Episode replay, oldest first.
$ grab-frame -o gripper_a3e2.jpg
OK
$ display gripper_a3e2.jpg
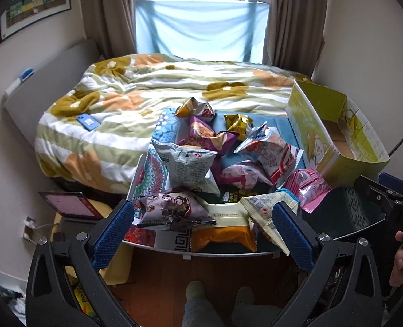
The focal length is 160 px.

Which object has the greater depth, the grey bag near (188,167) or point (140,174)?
That's point (140,174).
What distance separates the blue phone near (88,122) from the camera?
About 72.5 cm from the camera.
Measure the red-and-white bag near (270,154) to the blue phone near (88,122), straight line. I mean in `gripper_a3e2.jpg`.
Looks like 88.7 cm.
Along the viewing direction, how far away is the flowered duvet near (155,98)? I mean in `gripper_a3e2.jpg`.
Depth: 89.5 cm.
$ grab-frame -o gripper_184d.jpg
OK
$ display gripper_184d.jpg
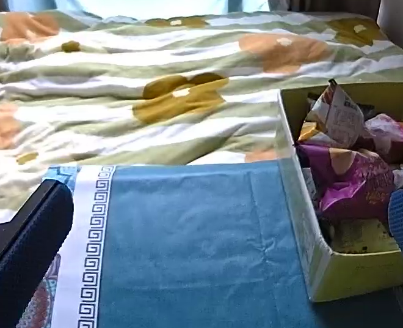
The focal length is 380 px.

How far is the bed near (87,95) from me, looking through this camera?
It's 114.1 cm away.
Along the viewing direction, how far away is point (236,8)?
Around 163.5 cm.
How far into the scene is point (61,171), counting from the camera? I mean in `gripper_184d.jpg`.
About 67.1 cm.
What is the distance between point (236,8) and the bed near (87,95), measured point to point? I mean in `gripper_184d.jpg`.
I'd say 88.1 cm.
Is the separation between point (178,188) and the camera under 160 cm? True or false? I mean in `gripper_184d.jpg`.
True.
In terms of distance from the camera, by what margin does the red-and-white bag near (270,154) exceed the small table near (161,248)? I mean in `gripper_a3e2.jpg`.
Close to 4.2 cm.
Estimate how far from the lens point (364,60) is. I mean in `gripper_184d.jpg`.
It's about 119.2 cm away.
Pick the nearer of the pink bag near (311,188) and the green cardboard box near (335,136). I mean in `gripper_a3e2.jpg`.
The pink bag is in front.
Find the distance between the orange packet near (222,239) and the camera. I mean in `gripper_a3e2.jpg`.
24.8 cm from the camera.
